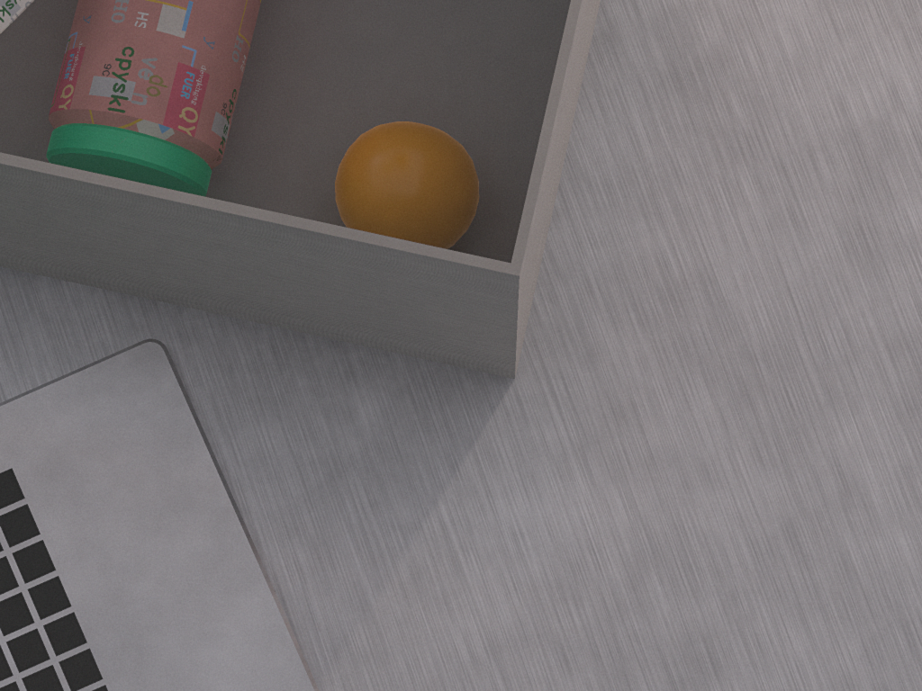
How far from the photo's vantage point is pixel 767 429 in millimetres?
1767

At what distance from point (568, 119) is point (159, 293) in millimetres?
215

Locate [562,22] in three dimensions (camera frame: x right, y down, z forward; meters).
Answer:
(0.050, -0.159, 1.807)

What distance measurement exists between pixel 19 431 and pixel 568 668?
28.6cm

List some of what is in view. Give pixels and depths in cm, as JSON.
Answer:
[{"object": "jar", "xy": [150, 88], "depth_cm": 171.4}]

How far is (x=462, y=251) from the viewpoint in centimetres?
178.4

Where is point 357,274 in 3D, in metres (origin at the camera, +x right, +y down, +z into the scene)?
(-0.046, -0.031, 1.627)

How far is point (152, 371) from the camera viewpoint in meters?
1.763

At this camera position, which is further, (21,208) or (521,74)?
(521,74)

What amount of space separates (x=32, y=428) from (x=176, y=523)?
0.083 metres

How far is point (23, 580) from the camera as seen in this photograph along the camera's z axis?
1.741 m

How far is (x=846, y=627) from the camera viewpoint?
174.7 cm

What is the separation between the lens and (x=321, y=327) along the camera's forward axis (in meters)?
1.755

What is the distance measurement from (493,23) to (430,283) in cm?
23.8

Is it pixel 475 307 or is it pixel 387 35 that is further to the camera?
pixel 387 35

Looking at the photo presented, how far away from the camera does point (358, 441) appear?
1.767 m

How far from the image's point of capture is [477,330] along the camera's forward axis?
66.31 inches
